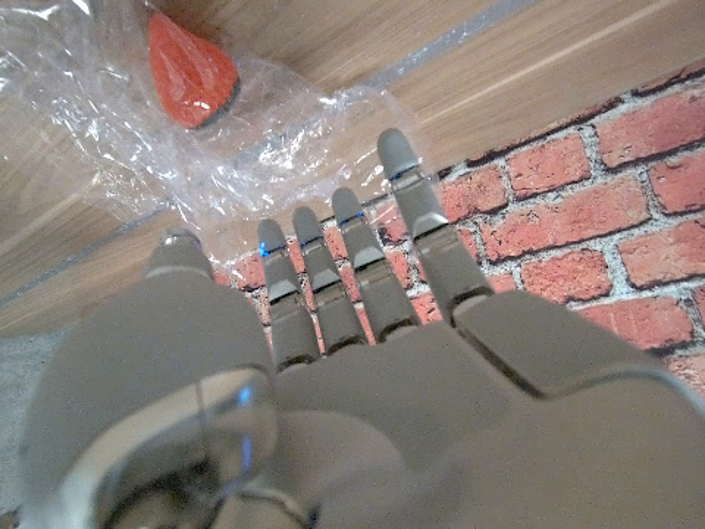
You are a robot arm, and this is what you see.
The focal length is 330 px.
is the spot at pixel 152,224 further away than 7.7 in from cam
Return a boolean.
true
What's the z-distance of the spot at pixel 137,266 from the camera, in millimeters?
478 mm
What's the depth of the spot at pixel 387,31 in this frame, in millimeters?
212 mm
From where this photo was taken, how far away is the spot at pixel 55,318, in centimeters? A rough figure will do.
61 cm
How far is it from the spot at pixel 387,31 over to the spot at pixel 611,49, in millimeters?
244 mm
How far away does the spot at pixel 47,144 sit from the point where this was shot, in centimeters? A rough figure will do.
19 cm
